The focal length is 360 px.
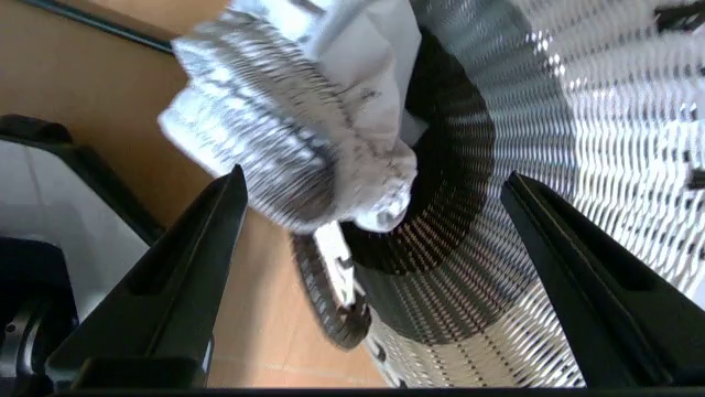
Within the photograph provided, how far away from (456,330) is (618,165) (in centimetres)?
26.2

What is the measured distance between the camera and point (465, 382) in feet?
1.297

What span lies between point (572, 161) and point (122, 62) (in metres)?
0.624

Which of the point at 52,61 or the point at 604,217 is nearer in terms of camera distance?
the point at 604,217

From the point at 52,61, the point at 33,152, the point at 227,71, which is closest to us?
the point at 227,71

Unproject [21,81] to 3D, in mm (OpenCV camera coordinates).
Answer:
(-471, -165, 504)

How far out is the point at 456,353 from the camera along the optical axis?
1.392 feet

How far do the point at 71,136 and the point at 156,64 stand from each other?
159 millimetres

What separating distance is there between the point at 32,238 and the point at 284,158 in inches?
13.39

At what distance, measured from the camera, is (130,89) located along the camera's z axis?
537 mm

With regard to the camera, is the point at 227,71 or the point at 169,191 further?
the point at 169,191

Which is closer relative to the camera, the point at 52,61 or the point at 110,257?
the point at 110,257

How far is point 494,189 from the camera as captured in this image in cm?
54.0

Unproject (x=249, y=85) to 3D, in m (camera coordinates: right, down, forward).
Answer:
(-0.049, -0.054, 0.172)

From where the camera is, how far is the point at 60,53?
0.507 m

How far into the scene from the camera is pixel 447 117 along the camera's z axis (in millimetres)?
612

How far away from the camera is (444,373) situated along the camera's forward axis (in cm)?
40.1

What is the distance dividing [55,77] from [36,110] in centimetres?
5.7

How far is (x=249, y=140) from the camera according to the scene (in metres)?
0.177

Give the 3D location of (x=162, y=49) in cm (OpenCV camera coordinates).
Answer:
(-28.4, -22.3, 53.4)

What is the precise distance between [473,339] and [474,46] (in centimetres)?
37.8

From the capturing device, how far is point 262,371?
60.7 centimetres

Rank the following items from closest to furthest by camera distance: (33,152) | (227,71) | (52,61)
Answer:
1. (227,71)
2. (33,152)
3. (52,61)
